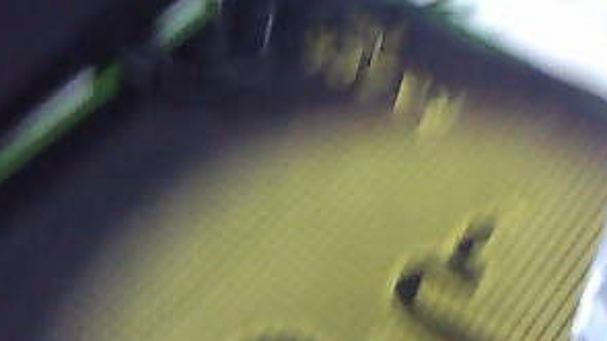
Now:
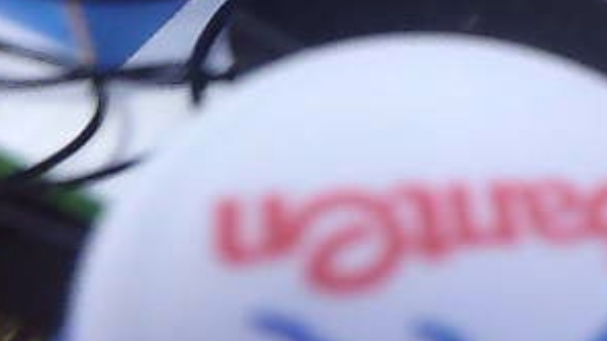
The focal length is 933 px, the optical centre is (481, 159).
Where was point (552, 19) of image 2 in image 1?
out of view
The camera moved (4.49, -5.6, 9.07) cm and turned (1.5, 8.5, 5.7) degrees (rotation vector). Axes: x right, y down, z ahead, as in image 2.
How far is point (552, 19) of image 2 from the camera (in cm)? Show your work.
In image 1: out of view, so can't triangulate
Estimated depth ≈ 26.8 cm
